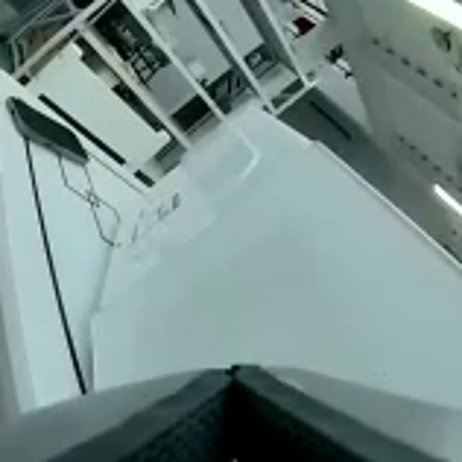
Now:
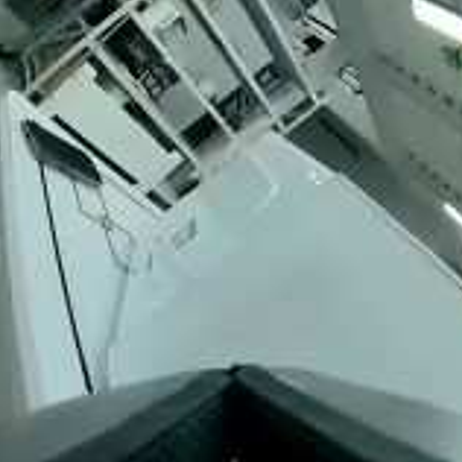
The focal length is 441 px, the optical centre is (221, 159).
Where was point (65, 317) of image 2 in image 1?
[51, 292]
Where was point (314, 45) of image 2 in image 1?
[304, 27]
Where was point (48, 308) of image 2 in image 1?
[34, 285]
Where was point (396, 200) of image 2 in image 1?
[386, 182]
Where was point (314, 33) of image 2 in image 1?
[304, 15]
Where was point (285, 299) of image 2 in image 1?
[260, 263]
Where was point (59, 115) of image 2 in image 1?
[46, 95]
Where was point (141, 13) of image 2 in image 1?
out of view
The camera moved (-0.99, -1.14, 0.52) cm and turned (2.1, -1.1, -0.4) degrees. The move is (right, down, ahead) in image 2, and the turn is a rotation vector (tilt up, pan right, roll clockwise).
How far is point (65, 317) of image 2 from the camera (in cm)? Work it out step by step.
Match in image 1: (51, 292)
Lens distortion: too large to triangulate
Estimated depth ≈ 35.2 cm
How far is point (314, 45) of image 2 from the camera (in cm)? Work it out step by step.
Match in image 1: (304, 27)
Lens distortion: small
With the camera's turn undone = (304, 27) rotated by (-2.1, 1.1, 0.4) degrees = (313, 45)
Disparity in x = 313 - 314 = -1 px, too small to triangulate
Estimated depth ≈ 409.2 cm
